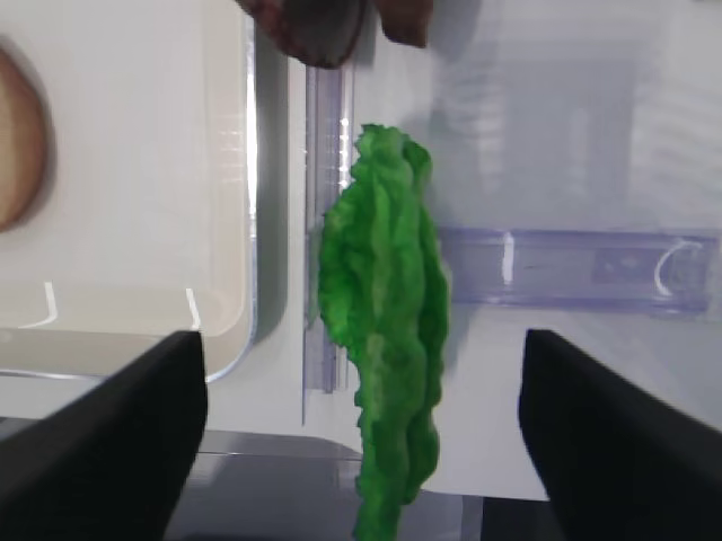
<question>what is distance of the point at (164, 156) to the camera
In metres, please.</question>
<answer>0.234m.</answer>
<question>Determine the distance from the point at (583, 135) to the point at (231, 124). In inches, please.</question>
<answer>5.6in.</answer>
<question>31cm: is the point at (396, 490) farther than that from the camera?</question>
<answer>No.</answer>
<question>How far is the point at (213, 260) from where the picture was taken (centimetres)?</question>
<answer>24.3cm.</answer>
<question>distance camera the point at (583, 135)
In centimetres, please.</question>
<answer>22.2cm.</answer>
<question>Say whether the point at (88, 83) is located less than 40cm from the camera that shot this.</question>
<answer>Yes.</answer>
